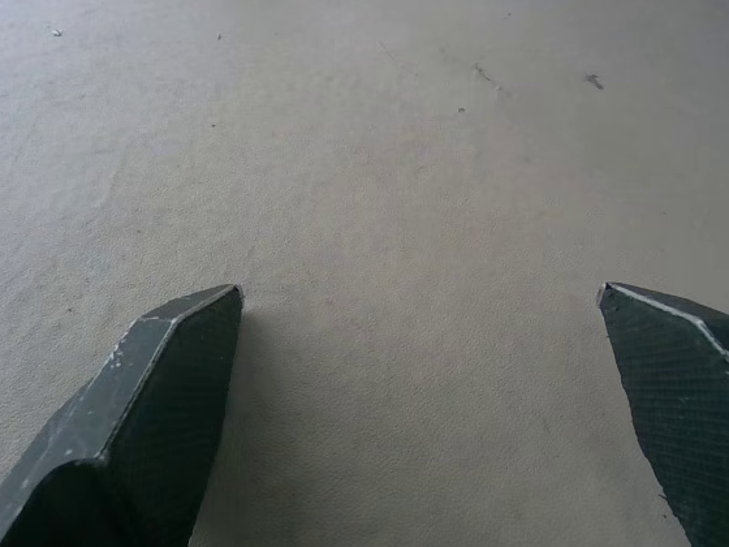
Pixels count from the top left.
the depth at the surface at [704, 275]?
Around 12.1 cm.
the depth at the surface at [290, 232]?
Around 12.0 cm.
the depth at the surface at [626, 214]?
Around 13.2 cm.
